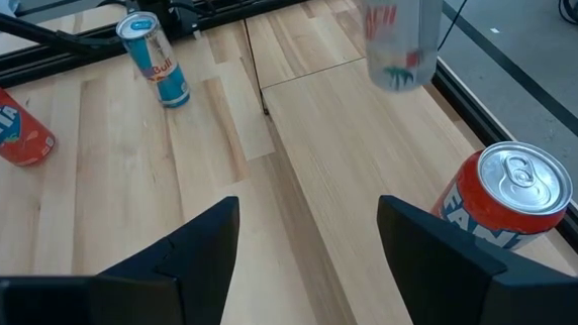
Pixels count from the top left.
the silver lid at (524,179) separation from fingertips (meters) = 0.178
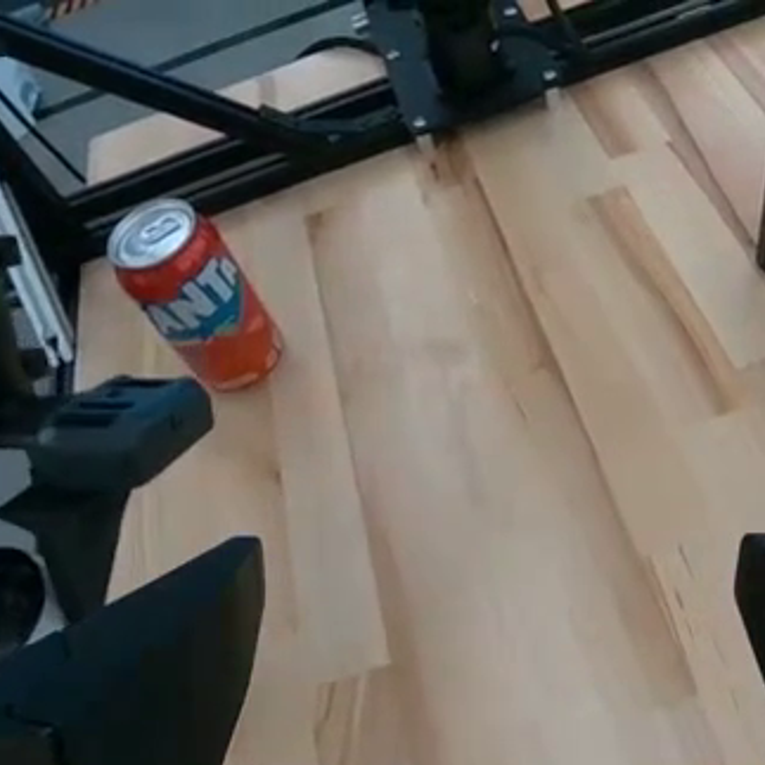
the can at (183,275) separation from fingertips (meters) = 0.379
